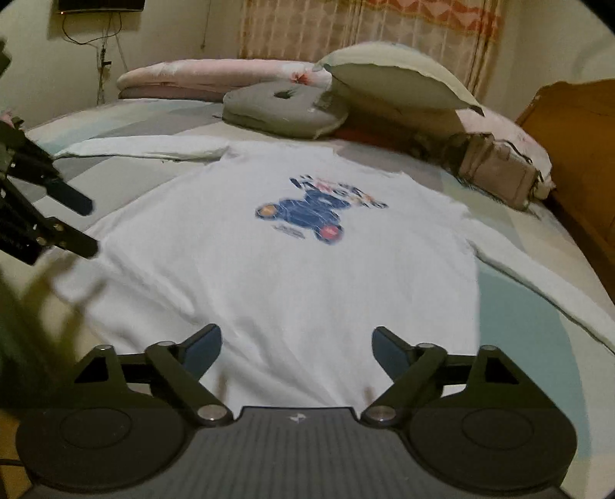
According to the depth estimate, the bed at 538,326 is 23.7 centimeters from the camera.
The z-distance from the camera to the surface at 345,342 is 19.7 centimeters.
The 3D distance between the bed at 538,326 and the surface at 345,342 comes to 24.5 centimeters.
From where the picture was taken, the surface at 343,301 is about 23.1 centimeters away.
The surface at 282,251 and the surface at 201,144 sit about 33.1 centimeters from each other.
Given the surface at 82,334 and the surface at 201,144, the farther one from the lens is the surface at 201,144.
